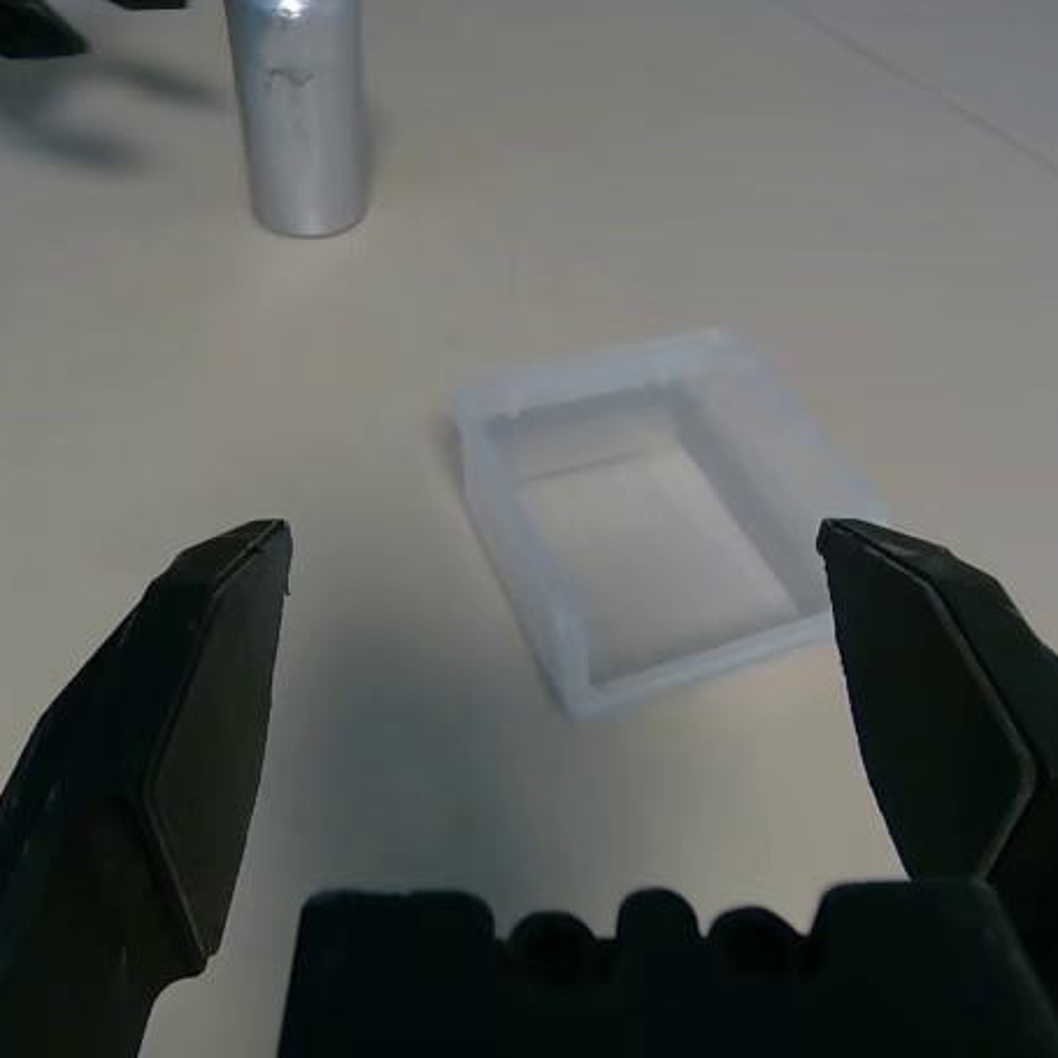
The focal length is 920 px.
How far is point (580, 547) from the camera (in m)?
0.288
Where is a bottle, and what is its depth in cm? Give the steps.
Position in the image: (298, 98)
Edge pixels: (239, 93), (364, 82)
Size in pixels = √((364 − 239)² + (93 − 82)²) = 125 px
Physical size ≈ 5.1 cm
Depth = focal length × physical size ÷ size in pixels = 920 × 5.1 ÷ 125 = 37.5 cm
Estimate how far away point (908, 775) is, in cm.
9.9
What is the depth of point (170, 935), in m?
0.084
